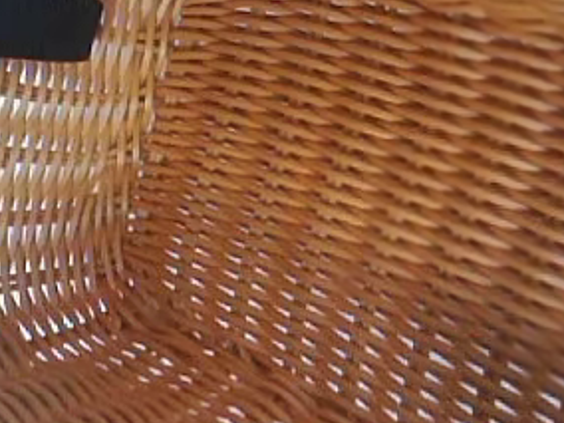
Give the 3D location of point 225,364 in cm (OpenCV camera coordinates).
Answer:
(-1.8, 4.8, 31.8)

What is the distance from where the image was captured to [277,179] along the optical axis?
12.67 inches

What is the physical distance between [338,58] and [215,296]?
3.41 inches

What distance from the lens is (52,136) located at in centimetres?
31.7

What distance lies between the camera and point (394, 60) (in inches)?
11.92

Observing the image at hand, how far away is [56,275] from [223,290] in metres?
0.055

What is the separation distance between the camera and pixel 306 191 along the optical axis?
316 millimetres

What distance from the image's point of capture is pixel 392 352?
29.6 centimetres

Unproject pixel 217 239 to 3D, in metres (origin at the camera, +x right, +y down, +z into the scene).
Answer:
(-0.021, 0.009, 0.334)

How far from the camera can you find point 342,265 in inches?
12.06

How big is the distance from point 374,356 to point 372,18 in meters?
0.101

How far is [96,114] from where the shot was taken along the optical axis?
0.329m

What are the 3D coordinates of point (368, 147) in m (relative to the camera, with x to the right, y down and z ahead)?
(0.026, -0.019, 0.306)

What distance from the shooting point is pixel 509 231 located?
28.0 centimetres

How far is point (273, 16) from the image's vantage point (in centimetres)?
32.9

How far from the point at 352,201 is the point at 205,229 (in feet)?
0.184

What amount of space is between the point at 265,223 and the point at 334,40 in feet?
0.201

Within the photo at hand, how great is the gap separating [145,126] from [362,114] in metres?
0.082
